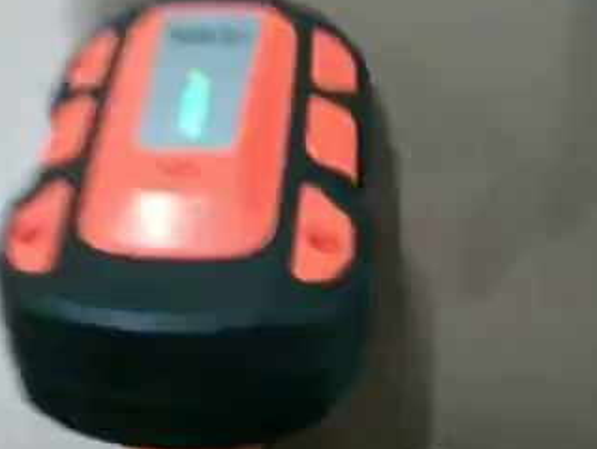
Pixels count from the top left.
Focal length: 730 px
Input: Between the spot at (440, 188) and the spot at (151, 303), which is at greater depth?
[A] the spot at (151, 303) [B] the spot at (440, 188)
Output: [B] the spot at (440, 188)
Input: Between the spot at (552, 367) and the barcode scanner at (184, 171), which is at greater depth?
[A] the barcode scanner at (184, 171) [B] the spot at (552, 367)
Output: [B] the spot at (552, 367)
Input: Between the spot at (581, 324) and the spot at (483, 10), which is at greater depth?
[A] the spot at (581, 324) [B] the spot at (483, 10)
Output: [A] the spot at (581, 324)
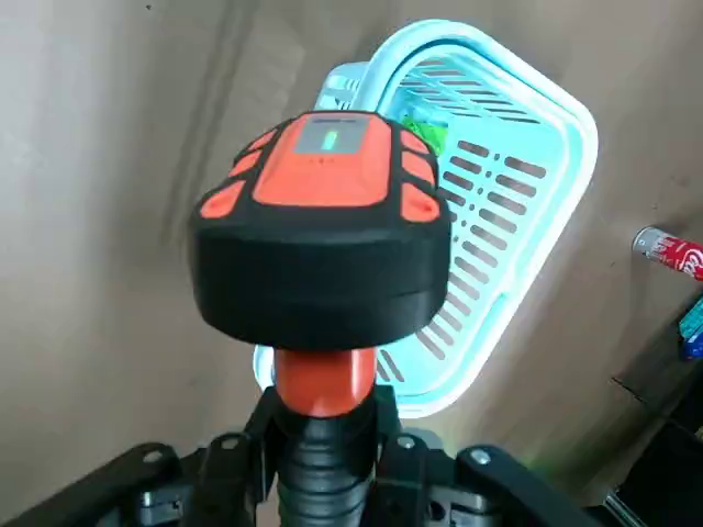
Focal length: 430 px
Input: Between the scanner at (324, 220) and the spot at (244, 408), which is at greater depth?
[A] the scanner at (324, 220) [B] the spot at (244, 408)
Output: [B] the spot at (244, 408)
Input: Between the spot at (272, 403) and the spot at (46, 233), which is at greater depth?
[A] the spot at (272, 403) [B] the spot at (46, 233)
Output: [B] the spot at (46, 233)
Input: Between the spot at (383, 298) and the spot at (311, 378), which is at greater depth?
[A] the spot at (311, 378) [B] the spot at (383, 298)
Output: [A] the spot at (311, 378)
